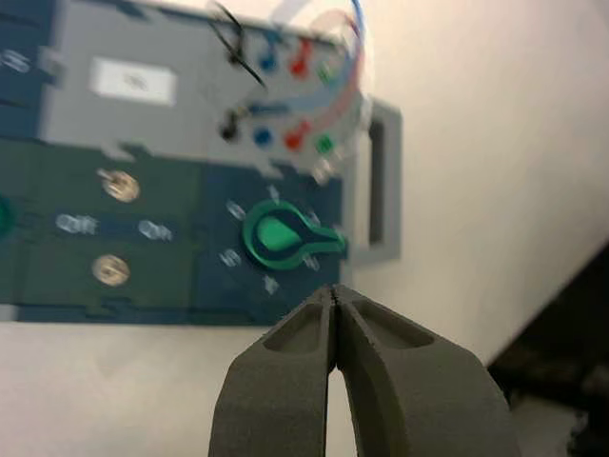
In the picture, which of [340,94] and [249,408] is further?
[340,94]

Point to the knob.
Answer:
(284, 234)

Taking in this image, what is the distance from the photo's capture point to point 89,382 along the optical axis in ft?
0.99

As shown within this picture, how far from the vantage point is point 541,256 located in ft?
1.46

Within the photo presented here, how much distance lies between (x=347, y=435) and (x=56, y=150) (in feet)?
1.03

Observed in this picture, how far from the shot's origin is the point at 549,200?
1.496ft

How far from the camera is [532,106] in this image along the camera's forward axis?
465 mm

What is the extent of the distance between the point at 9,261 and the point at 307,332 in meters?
0.22

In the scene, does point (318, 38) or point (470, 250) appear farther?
point (470, 250)

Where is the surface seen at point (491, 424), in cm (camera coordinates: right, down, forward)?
(3.2, 3.3, 6.9)

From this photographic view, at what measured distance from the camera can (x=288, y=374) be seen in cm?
7.8

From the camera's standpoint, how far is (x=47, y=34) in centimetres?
26.1

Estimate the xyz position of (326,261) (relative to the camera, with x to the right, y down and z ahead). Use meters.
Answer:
(0.016, 0.023, 0.288)

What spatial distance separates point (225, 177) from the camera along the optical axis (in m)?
0.28

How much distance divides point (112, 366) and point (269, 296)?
0.14 metres

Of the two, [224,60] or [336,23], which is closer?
[224,60]

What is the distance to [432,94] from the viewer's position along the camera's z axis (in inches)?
16.78

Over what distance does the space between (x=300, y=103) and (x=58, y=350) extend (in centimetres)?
25.2
